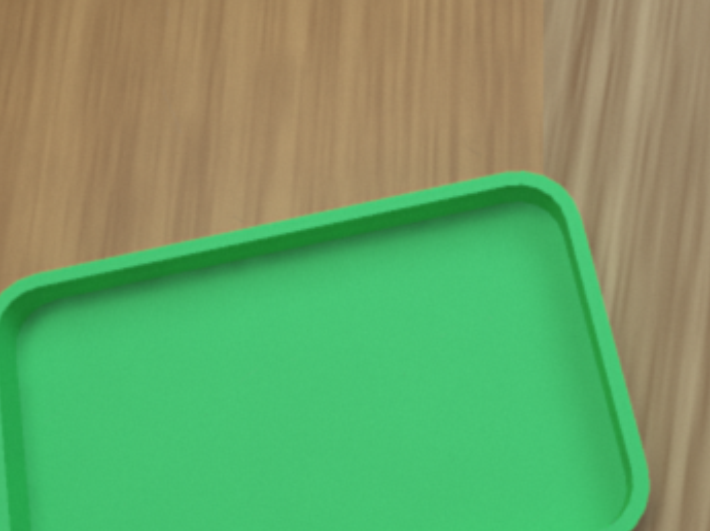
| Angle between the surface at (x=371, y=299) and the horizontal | 0 degrees |
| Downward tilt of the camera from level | 68 degrees |
